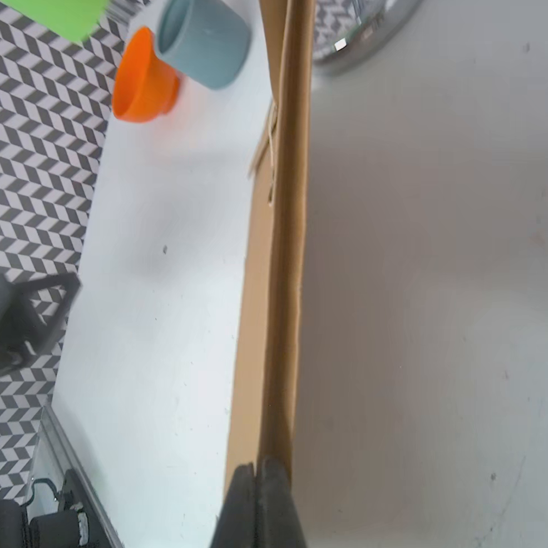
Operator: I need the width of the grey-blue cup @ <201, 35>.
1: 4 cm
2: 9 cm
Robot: 2: 9 cm
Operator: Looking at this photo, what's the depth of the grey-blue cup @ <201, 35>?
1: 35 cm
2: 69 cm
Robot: 1: 35 cm
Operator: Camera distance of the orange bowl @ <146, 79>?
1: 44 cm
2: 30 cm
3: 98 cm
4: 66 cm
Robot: 1: 44 cm
